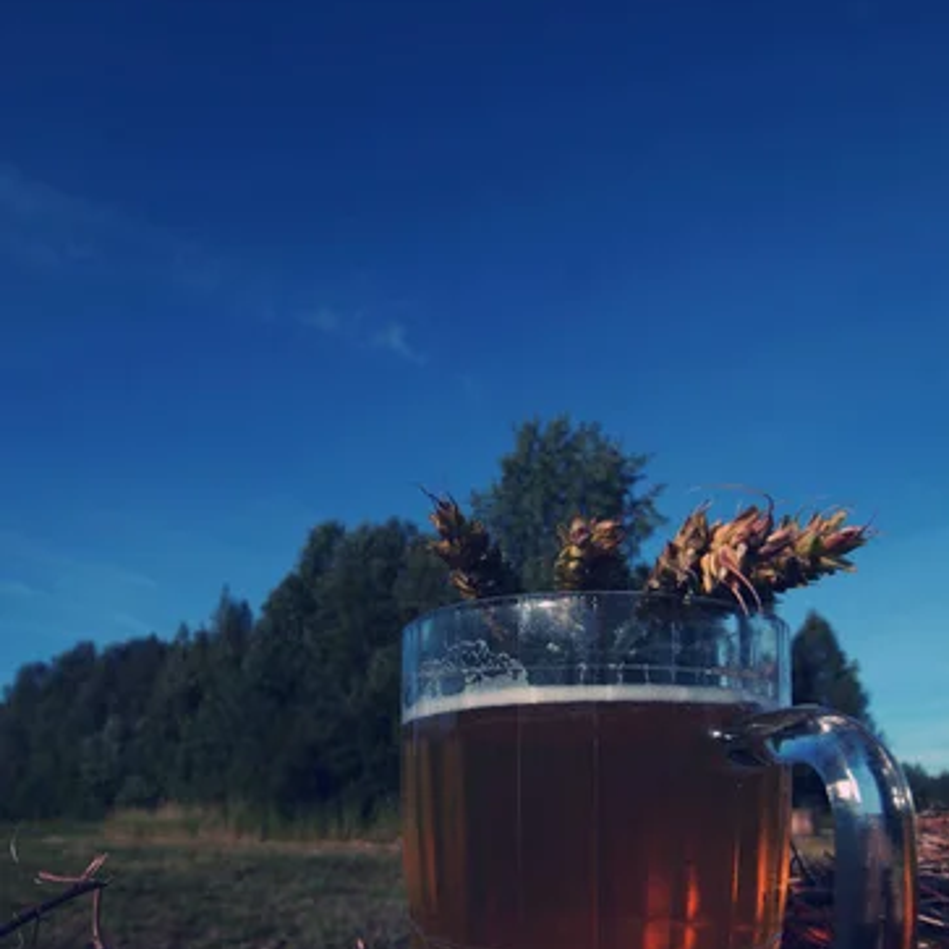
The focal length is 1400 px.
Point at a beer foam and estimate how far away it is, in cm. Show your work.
Pixel: (573, 696)
Opposite edges: (403, 712), (759, 694)
Size in pixels = √((759 − 403)² + (712 − 694)²) = 356 px
True size ≈ 8.9 cm
Depth = focal length × true size / size in pixels = 1400 × 8.9 / 356 = 35.0 cm
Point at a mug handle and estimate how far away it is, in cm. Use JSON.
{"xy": [858, 926], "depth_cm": 30.0}
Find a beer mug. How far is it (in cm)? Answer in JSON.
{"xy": [639, 871], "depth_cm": 33.8}
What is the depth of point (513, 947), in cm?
34.1
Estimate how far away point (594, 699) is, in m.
0.346
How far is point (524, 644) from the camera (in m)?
0.354
